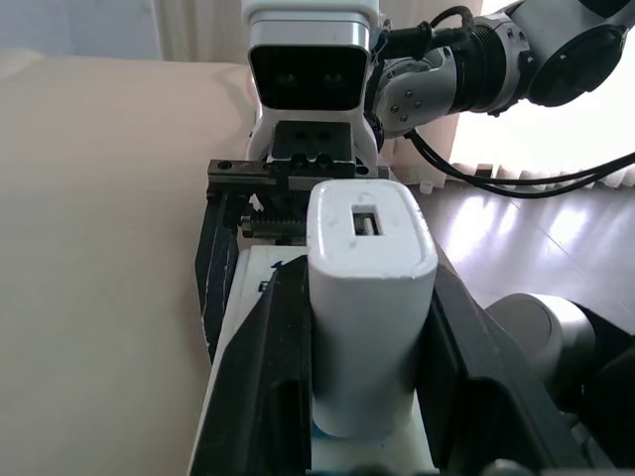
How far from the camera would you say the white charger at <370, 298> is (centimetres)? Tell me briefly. The camera sees the white charger at <370, 298> at a depth of 6.5 cm.
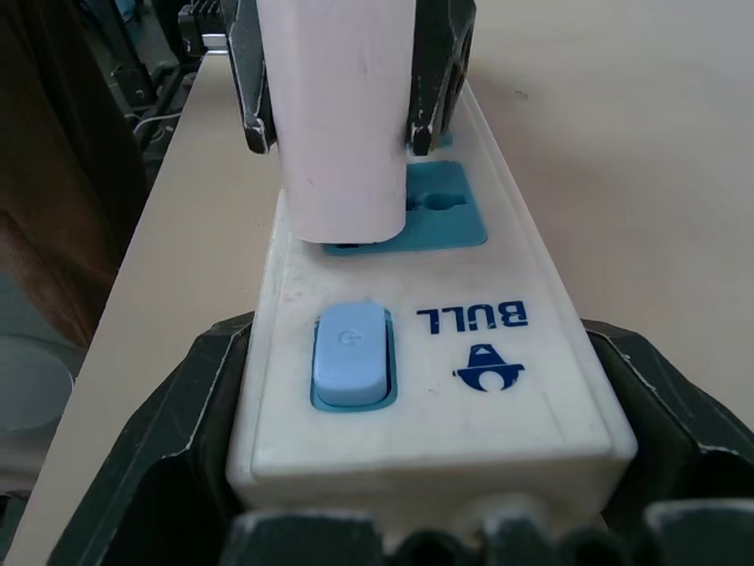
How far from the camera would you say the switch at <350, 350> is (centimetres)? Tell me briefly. The camera sees the switch at <350, 350> at a depth of 7.0 cm.
